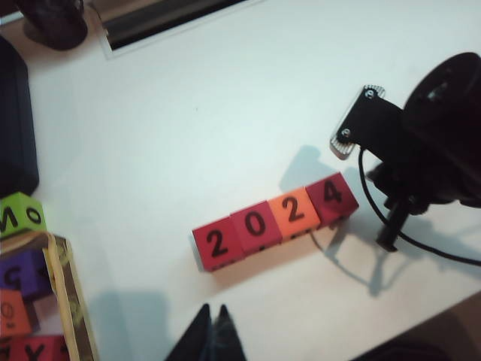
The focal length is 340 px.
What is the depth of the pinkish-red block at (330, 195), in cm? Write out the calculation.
Real span ≈ 5.4 cm
Opposite edges: (323, 179), (341, 218)
Apparent span = √((341 - 323)² + (218 - 179)²) = 43 px
Distance from the camera = focal length × real span / apparent span = 340 × 5.4 / 43 = 42.7 cm
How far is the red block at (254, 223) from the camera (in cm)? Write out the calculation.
Real span ≈ 5.5 cm
Opposite edges: (248, 207), (264, 248)
Apparent span = √((264 - 248)² + (248 - 207)²) = 44 px
Distance from the camera = focal length × real span / apparent span = 340 × 5.5 / 44 = 42.5 cm
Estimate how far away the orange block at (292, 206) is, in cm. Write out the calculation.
Real span ≈ 5.2 cm
Opposite edges: (287, 193), (303, 232)
Apparent span = √((303 - 287)² + (232 - 193)²) = 42 px
Distance from the camera = focal length × real span / apparent span = 340 × 5.2 / 42 = 42.1 cm
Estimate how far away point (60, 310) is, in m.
0.401
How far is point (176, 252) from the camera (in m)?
0.464
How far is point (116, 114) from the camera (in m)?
0.542
